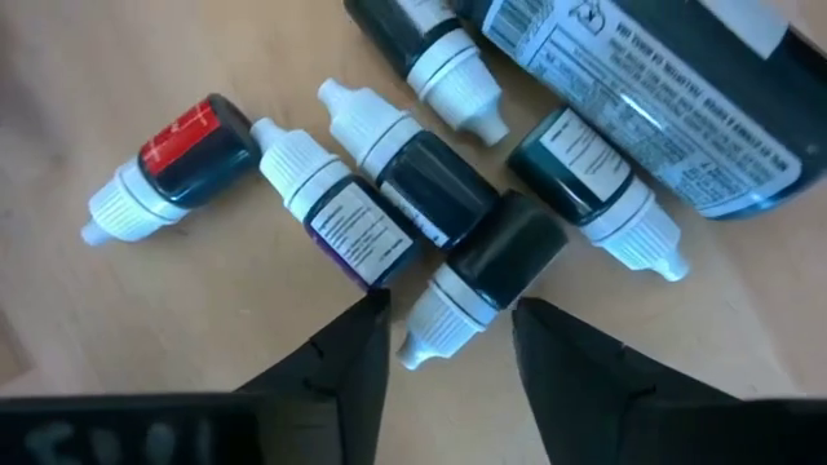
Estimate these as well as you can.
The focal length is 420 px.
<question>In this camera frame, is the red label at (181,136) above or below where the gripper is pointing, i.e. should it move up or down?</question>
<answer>Direction: up.</answer>
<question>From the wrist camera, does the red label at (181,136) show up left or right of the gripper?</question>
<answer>Left, as far as I can tell.</answer>
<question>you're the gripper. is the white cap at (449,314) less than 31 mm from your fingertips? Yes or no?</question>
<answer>Yes.</answer>
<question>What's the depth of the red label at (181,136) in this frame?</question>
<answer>Close to 96 mm.</answer>
